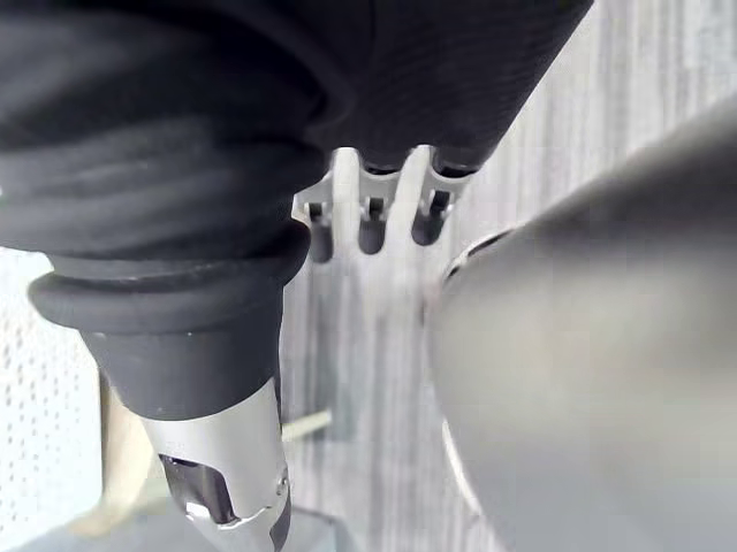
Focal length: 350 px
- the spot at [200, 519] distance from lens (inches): 2.8
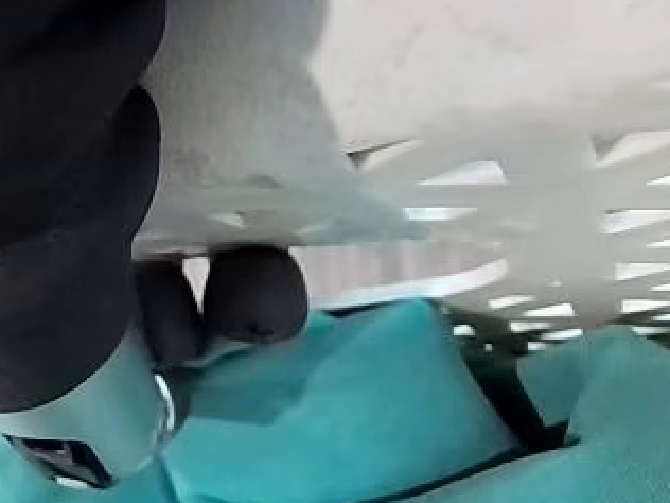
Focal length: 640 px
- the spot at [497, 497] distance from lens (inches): 4.4
